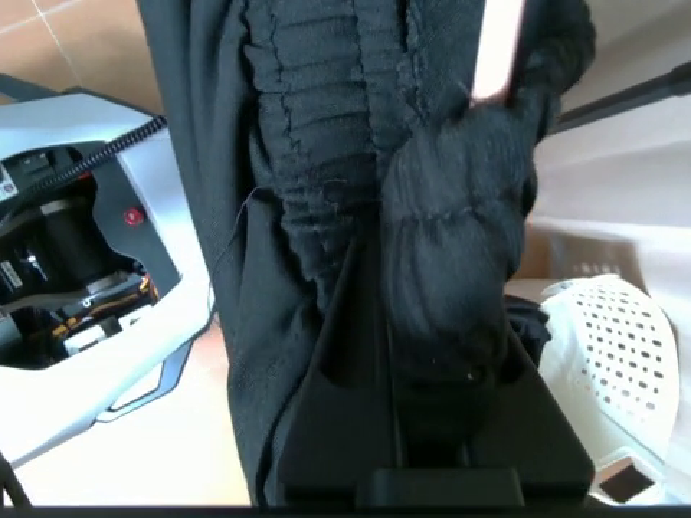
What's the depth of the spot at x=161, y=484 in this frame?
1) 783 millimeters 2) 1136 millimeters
2) 1136 millimeters
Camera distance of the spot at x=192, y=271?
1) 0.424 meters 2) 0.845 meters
2) 0.845 meters
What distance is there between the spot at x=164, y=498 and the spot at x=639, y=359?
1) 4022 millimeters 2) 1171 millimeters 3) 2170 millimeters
2) 1171 millimeters
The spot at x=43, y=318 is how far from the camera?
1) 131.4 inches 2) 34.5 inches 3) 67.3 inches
2) 34.5 inches
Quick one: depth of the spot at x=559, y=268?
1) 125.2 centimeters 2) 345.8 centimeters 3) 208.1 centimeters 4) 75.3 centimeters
1) 125.2 centimeters
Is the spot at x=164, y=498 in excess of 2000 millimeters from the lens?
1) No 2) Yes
1) No
